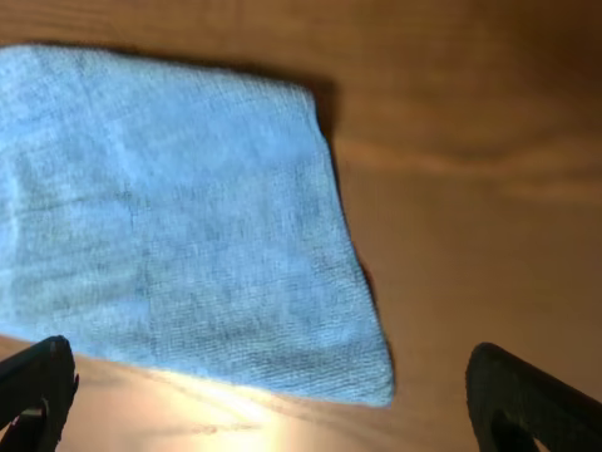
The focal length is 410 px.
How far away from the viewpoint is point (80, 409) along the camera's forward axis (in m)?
0.30

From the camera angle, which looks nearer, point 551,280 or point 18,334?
point 551,280

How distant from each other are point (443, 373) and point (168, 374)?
0.18 meters

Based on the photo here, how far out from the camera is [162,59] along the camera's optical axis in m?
0.27

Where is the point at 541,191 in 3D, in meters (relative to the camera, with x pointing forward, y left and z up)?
(0.234, -0.132, 0.019)

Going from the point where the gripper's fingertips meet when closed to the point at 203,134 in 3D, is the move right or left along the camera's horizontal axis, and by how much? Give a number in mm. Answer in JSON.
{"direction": "left", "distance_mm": 54}

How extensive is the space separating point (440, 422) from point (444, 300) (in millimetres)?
75

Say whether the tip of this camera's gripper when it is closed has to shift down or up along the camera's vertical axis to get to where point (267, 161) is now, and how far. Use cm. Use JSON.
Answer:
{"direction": "up", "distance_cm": 7.5}

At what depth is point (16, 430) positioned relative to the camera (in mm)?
78

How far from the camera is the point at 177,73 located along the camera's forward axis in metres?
0.24

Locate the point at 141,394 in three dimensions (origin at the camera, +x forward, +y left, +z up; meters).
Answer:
(0.291, 0.118, -0.125)

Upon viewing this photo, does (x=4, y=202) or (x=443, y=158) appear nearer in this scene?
(x=443, y=158)

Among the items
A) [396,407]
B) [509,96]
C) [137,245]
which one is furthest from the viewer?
[137,245]

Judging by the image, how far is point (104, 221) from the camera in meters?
0.28

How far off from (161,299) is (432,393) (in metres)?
0.19

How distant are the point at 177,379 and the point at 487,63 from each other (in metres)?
0.28

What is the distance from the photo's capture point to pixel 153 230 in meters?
0.28

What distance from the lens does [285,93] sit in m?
0.23

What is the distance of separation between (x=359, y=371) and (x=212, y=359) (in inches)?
3.86

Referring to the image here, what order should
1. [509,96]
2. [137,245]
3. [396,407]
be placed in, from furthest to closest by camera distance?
[137,245], [396,407], [509,96]

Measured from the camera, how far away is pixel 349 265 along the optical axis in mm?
254

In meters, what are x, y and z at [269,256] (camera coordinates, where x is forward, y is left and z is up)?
(0.264, 0.021, -0.020)

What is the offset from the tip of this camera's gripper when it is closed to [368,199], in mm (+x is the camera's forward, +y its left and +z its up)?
(156, -48, 51)

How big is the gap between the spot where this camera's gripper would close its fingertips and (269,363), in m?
0.18

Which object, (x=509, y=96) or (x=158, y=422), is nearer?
(x=509, y=96)

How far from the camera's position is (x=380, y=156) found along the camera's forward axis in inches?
9.75

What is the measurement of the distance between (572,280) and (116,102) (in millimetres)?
291
